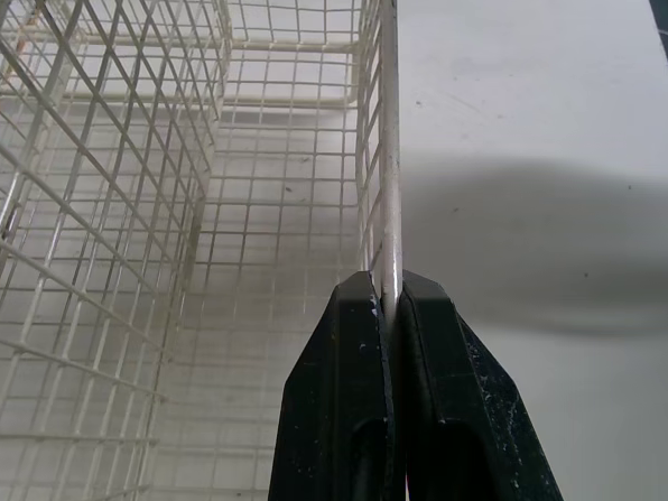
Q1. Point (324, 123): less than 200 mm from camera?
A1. no

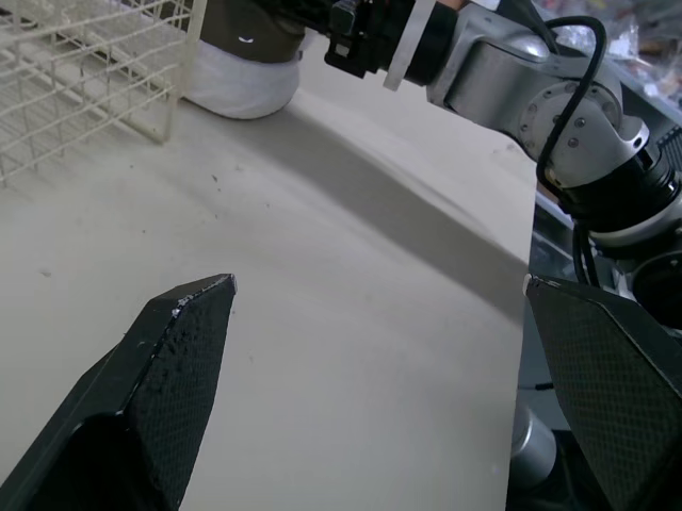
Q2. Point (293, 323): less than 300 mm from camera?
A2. yes

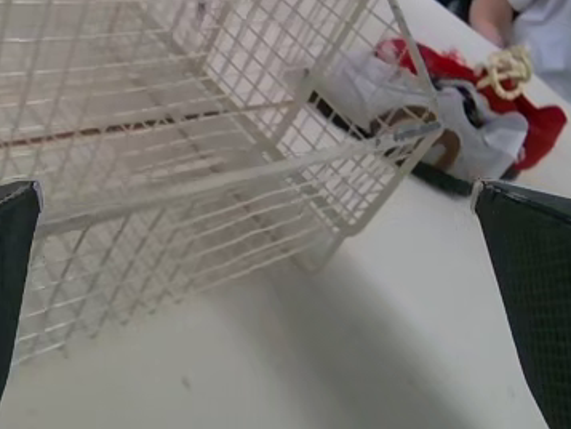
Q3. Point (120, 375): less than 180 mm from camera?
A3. no

